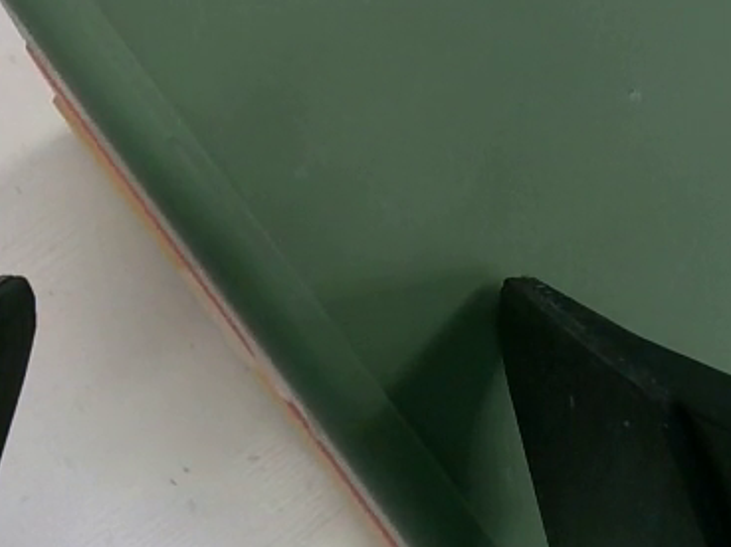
The spot at (280, 522) and the spot at (361, 373) differ in depth, and the closer of them is the spot at (361, 373).
The spot at (40, 498) and the spot at (726, 462) differ in depth, and the closer of them is the spot at (726, 462).
The spot at (44, 460) and the spot at (426, 38) differ in depth, and the closer of them is the spot at (426, 38).
The image puts the spot at (329, 199) at a depth of 143 mm.
